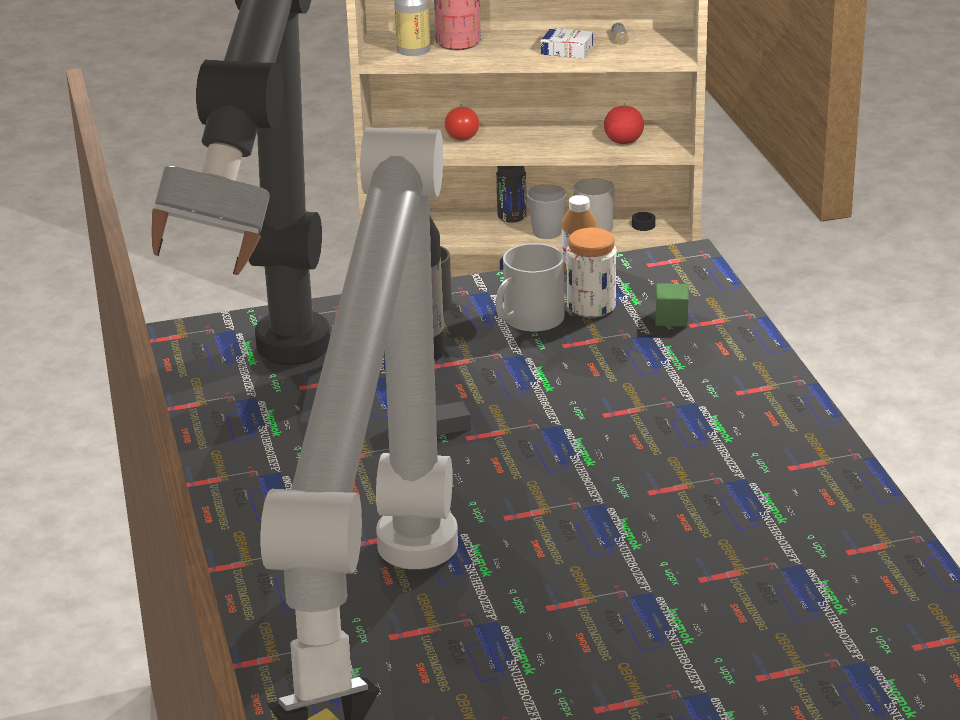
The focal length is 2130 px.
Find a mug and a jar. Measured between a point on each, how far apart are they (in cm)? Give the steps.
Mug: at (532, 287), depth ≈ 301.7 cm
Jar: at (591, 272), depth ≈ 303.8 cm
Gap in the image plane ≈ 8.8 cm
Depth gap = 303.8 − 301.7 = 2.1 cm
Total distance = √(gap in the image plane² + depth gap²) = √(8.8² + 2.1²) = 9.0 cm
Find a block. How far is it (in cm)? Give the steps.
Position in the image: (672, 305)
Edge pixels: (671, 325), (672, 284)
Size in pixels = √((672 − 671)² + (325 − 284)²) = 41 px
Physical size ≈ 5.9 cm
Depth = focal length × physical size / size in pixels = 2130 × 5.9 / 41 = 306.5 cm
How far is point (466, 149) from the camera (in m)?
4.187
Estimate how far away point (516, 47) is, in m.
4.117
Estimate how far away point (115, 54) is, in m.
5.685
